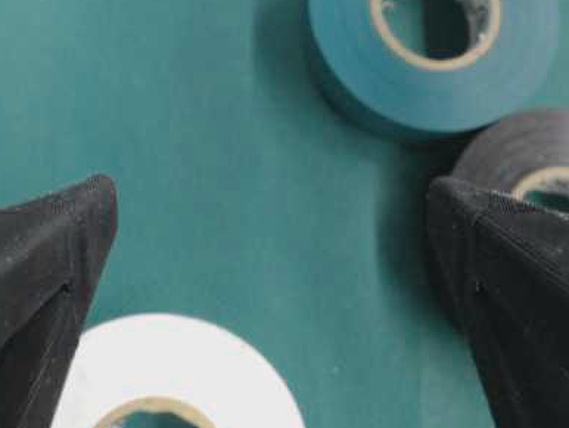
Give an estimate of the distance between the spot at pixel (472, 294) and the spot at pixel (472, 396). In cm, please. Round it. 12 cm.
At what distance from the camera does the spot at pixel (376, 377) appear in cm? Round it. 26 cm.
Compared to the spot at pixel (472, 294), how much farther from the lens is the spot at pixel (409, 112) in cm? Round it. 10 cm.
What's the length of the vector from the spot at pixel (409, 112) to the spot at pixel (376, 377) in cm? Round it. 7 cm.
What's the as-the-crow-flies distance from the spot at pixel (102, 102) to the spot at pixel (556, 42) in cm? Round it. 13 cm.
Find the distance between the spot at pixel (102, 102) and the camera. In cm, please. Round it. 26 cm.
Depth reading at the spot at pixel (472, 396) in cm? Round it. 26 cm.
